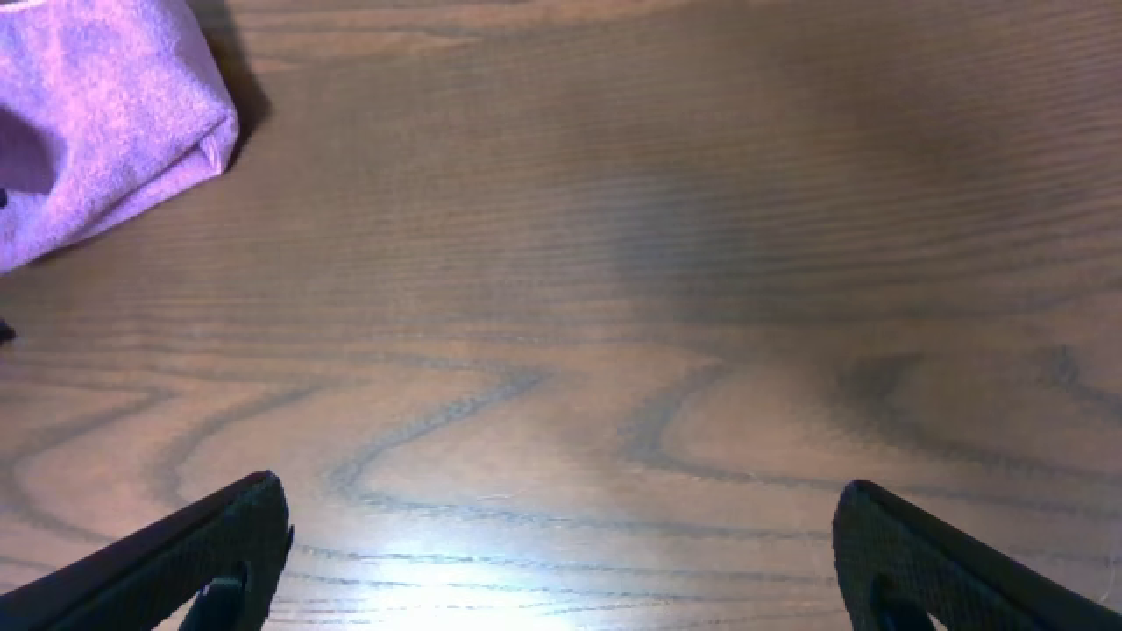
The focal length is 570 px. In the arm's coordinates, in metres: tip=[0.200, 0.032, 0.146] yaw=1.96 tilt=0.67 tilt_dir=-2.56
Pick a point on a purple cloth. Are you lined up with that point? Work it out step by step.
Purple cloth: at (118, 120)
Where the gripper would land, going straight down: (612, 475)
Error right in the picture: about -0.245 m
Error up in the picture: about 0.172 m
Picture right, in the arm's axes = (cos(yaw), sin(yaw)) = (cos(1.96), sin(1.96)) = (-0.379, 0.925)
Picture up, in the arm's axes = (-sin(yaw), cos(yaw)) = (-0.925, -0.379)
Move = error right * picture right + error up * picture up = -0.245 * (-0.379, 0.925) + 0.172 * (-0.925, -0.379) = (-0.066, -0.292) m
Target = tip + move = (0.200, 0.032) + (-0.066, -0.292) = (0.134, -0.260) m
Length of the move = sqrt((-0.066)^2 + (-0.292)^2) = 0.299 m
Lined up (within 0.02 m)? 0.299 >= 0.02, so no
